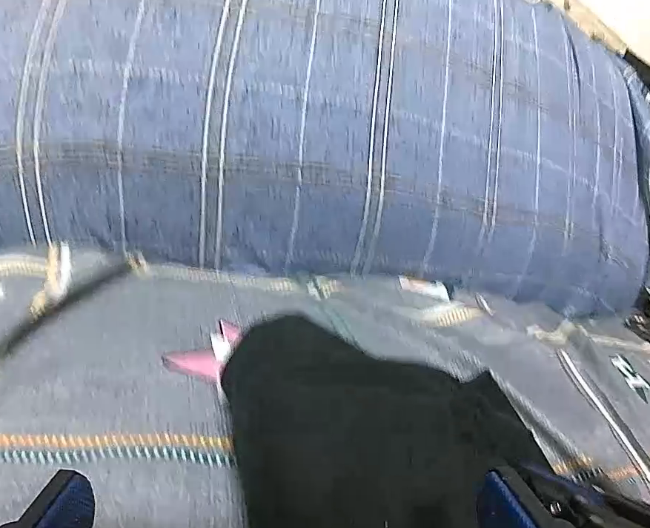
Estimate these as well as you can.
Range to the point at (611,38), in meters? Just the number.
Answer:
0.843
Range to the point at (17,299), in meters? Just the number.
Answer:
0.250
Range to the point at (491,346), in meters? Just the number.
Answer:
0.379
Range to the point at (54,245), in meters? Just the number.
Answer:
0.342
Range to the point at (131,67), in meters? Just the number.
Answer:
0.334
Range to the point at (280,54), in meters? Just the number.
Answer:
0.386
